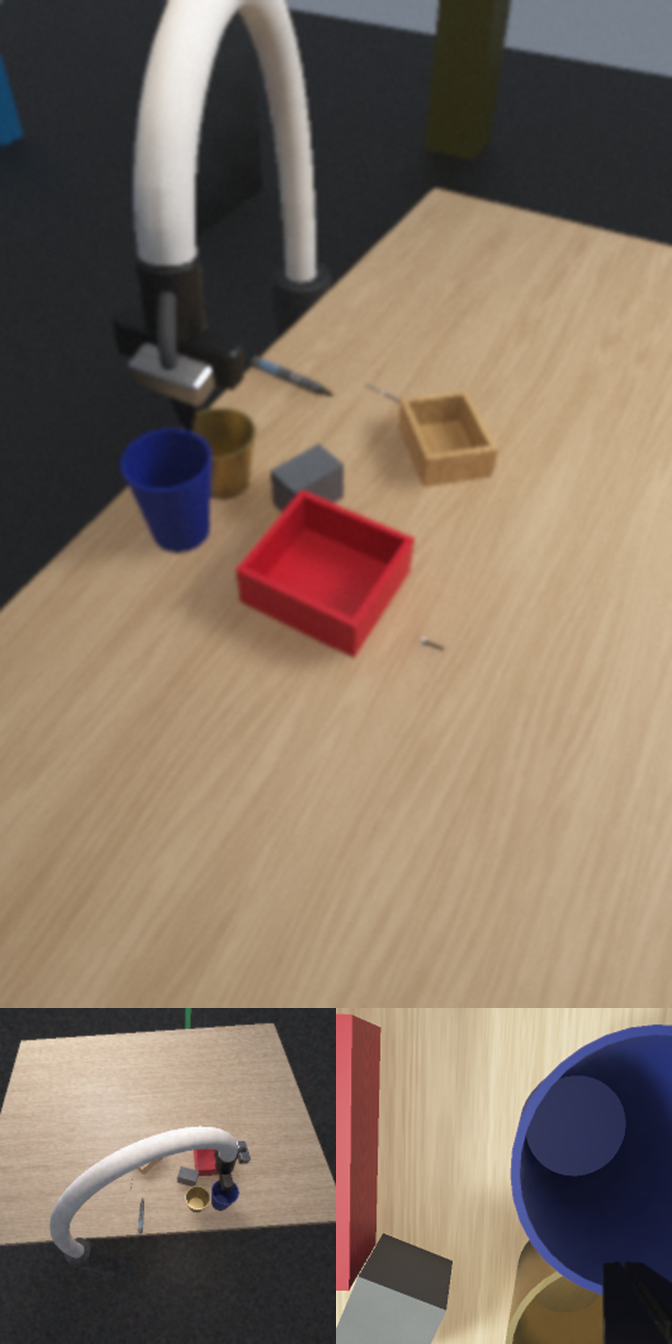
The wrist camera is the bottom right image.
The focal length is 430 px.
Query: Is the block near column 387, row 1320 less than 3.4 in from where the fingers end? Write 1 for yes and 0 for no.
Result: 0
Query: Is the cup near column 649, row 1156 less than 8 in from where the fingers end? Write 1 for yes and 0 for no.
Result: 1
